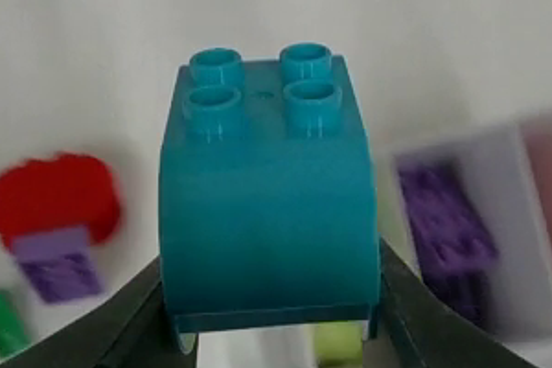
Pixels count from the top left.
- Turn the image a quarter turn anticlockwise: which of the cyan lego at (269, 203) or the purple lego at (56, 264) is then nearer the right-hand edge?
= the purple lego
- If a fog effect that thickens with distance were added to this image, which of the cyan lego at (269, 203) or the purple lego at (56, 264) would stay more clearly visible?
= the cyan lego
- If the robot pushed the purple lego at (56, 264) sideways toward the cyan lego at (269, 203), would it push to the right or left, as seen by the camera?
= right
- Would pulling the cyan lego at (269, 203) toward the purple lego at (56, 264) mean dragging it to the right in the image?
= no
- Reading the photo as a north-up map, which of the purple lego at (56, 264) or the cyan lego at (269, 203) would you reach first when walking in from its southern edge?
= the purple lego
